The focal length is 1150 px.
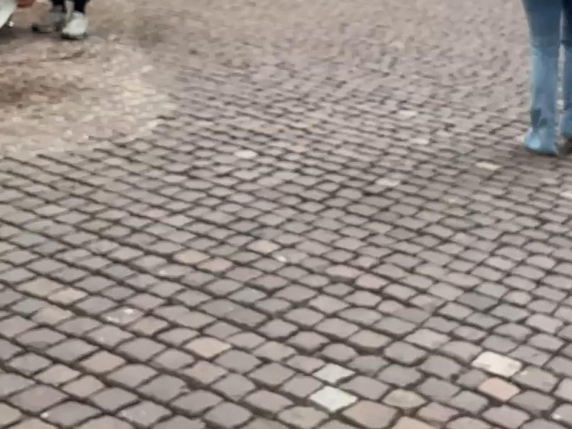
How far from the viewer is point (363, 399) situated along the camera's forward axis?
111 inches

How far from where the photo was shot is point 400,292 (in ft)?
11.3

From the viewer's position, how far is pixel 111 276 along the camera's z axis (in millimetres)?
3432

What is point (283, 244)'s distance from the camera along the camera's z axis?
376 centimetres

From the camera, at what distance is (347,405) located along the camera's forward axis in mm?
2783

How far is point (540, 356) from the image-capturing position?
10.1 ft

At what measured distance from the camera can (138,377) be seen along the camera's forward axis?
113 inches
